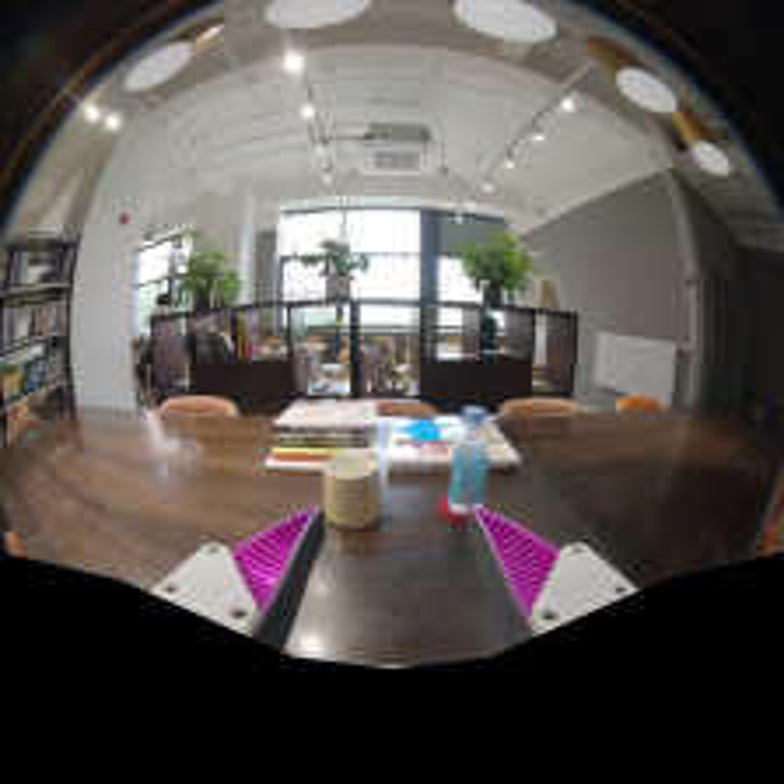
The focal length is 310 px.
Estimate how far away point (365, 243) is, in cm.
583.5
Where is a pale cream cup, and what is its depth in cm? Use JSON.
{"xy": [351, 495], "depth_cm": 41.6}
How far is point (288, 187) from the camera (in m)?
4.956
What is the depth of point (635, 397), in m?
1.109
